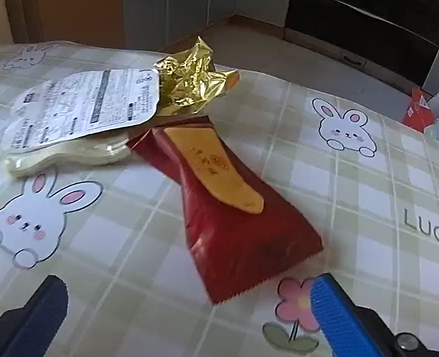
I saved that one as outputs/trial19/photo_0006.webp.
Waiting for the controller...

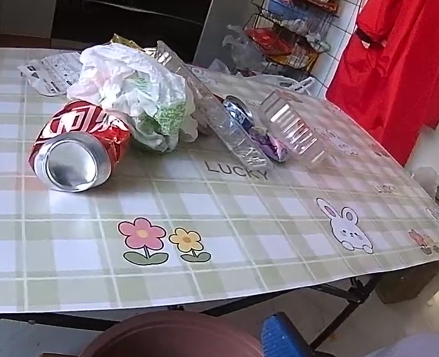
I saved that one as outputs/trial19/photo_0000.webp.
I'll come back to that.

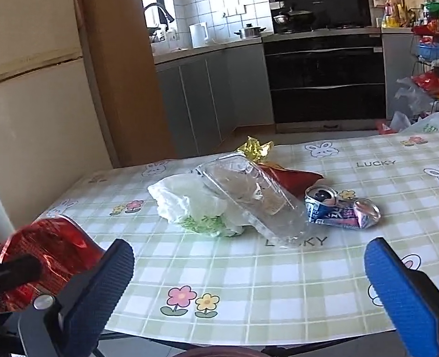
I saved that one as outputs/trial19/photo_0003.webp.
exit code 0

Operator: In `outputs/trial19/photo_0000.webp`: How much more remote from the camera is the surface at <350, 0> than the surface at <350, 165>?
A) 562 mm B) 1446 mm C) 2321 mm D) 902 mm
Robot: D)
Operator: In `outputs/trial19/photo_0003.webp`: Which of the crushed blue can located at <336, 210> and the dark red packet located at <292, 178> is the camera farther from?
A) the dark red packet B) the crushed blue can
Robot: A)
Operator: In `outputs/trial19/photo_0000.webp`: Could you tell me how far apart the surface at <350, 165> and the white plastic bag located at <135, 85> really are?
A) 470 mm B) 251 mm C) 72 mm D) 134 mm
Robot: A)
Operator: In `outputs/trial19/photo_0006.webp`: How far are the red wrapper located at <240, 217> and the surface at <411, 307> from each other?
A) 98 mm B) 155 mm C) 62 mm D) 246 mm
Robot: B)
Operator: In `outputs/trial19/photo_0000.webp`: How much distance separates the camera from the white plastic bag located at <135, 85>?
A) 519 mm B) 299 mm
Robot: B)
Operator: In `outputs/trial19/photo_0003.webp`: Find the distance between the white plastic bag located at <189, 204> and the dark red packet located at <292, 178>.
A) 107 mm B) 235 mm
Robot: B)
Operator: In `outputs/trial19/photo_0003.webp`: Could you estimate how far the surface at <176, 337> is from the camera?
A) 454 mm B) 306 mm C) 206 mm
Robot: B)
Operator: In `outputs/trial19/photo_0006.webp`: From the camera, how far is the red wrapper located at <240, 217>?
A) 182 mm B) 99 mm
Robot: A)
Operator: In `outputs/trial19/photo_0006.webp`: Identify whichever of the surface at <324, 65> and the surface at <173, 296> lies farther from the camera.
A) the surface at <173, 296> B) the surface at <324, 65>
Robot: B)
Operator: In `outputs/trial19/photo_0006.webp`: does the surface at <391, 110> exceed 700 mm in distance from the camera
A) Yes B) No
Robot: A)
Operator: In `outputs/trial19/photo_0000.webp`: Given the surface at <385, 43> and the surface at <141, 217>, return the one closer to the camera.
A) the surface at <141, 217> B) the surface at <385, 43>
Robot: A)
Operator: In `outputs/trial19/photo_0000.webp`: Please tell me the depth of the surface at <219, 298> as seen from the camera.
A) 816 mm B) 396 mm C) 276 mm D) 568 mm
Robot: C)
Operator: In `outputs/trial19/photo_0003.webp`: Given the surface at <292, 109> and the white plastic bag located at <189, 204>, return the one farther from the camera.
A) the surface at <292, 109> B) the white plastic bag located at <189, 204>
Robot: A)
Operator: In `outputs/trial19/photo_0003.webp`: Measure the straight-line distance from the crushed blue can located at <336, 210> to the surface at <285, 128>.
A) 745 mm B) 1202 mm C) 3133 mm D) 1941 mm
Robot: D)
